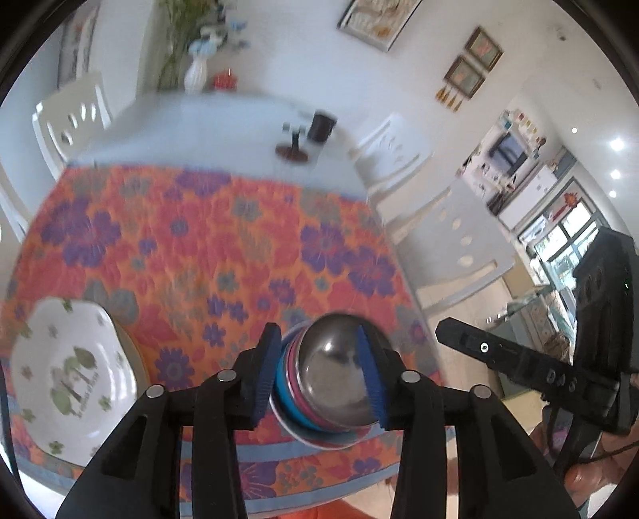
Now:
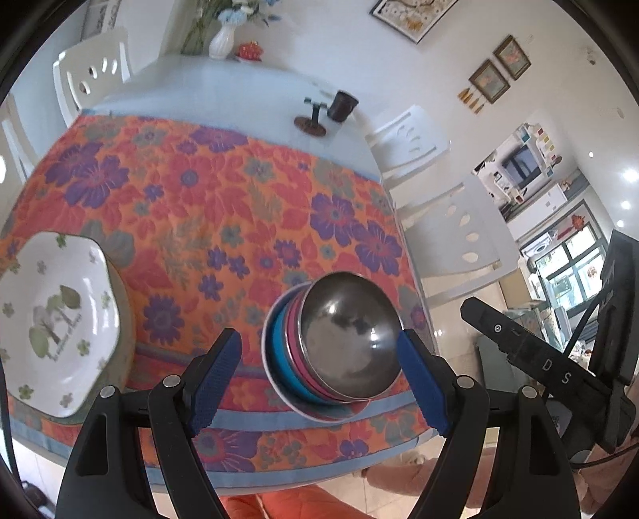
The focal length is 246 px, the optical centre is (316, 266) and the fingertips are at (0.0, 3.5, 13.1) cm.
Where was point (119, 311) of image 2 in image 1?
[132, 368]
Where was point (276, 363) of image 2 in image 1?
[282, 403]
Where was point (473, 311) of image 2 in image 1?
[451, 334]
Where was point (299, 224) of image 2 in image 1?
[291, 260]
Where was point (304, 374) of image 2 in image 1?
[308, 410]
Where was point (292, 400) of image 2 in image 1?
[299, 433]
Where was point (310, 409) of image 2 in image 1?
[316, 439]
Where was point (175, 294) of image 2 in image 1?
[181, 345]
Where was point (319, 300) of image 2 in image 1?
[315, 342]
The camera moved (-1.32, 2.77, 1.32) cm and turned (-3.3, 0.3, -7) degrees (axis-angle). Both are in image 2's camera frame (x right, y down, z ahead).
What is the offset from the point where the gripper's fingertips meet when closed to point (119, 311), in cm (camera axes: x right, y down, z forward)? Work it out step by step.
Same point in image 1: (132, 368)
Lens distortion: too large to triangulate
Depth ~ 16.2 cm
Right of the camera ~ -17.4 cm
Down from the camera ~ 4.0 cm
From the fingertips = (right, down, depth) - fingertips = (-17.4, 4.0, 16.2) - (0.0, 3.5, 13.1) = (-17.4, 0.5, 3.1) cm
Between the fingers? no
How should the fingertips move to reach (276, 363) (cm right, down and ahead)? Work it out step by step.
Same point in image 1: (282, 403)
Lens distortion: too large to triangulate
Depth ~ 18.7 cm
Right of the camera ~ -3.2 cm
Down from the camera ~ 7.8 cm
From the fingertips = (right, down, depth) - fingertips = (-3.2, 7.8, 18.7) - (0.0, 3.5, 13.1) = (-3.2, 4.3, 5.6) cm
Between the fingers? no
